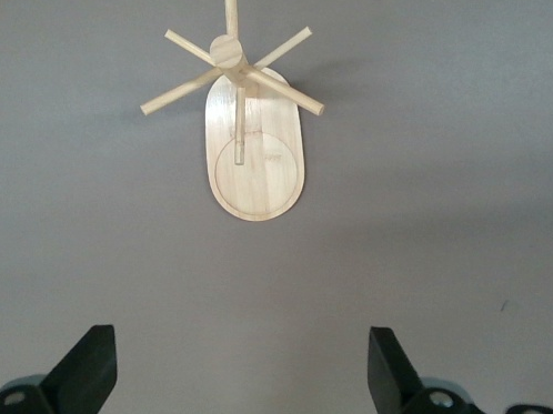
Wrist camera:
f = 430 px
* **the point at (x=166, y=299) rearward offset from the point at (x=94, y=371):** 0.521 m.
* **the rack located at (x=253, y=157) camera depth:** 0.611 m.
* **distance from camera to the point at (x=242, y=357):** 0.671 m.
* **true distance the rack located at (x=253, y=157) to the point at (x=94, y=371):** 0.493 m.
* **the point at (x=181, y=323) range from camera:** 0.662 m.
